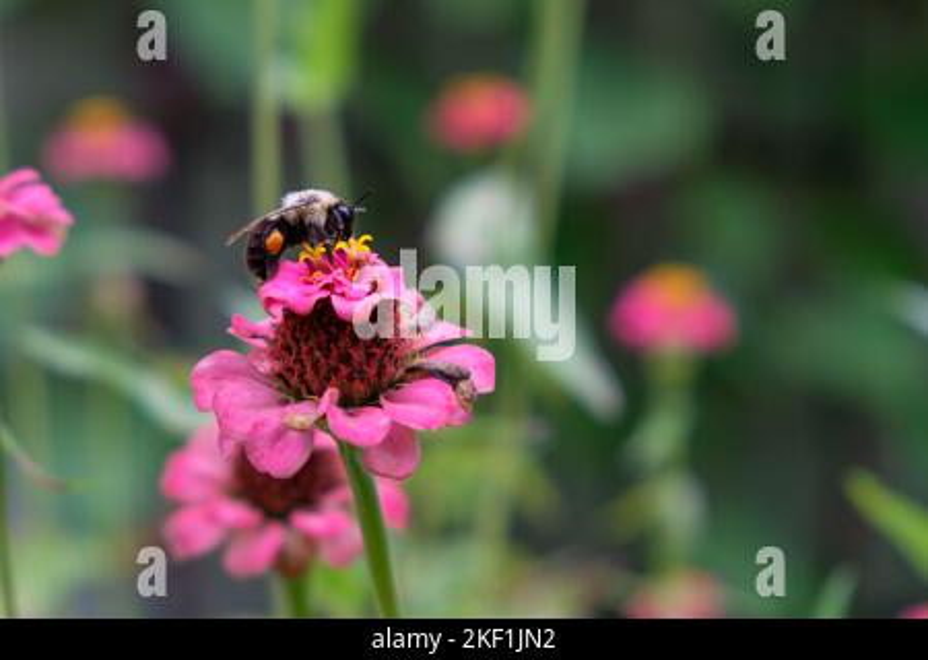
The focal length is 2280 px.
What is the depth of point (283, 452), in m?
0.288
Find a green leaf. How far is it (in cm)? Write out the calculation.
Pixel: (114, 376)
Endpoints: (23, 333), (201, 419)
Span in pixels = √((201 − 23)² + (419 − 333)²) = 198 px
True span ≈ 3.2 cm
Distance from the camera = focal length × true span / span in pixels = 2280 × 3.2 / 198 = 36.8 cm
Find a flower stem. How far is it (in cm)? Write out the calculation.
Pixel: (372, 533)
Endpoints: (349, 446), (392, 617)
Span in pixels = √((392 − 349)² + (617 − 446)²) = 176 px
True span ≈ 2.3 cm
Distance from the camera = focal length × true span / span in pixels = 2280 × 2.3 / 176 = 29.8 cm
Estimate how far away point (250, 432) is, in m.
0.286
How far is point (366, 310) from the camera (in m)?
0.298
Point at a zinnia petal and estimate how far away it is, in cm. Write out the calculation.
Pixel: (423, 405)
Endpoints: (380, 401), (465, 411)
Span in pixels = √((465 − 380)² + (411 − 401)²) = 86 px
True span ≈ 1.1 cm
Distance from the camera = focal length × true span / span in pixels = 2280 × 1.1 / 86 = 29.2 cm
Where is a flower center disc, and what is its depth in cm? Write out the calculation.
Pixel: (335, 357)
Endpoints: (273, 343), (399, 374)
Span in pixels = √((399 − 273)² + (374 − 343)²) = 130 px
True span ≈ 1.7 cm
Distance from the camera = focal length × true span / span in pixels = 2280 × 1.7 / 130 = 29.8 cm
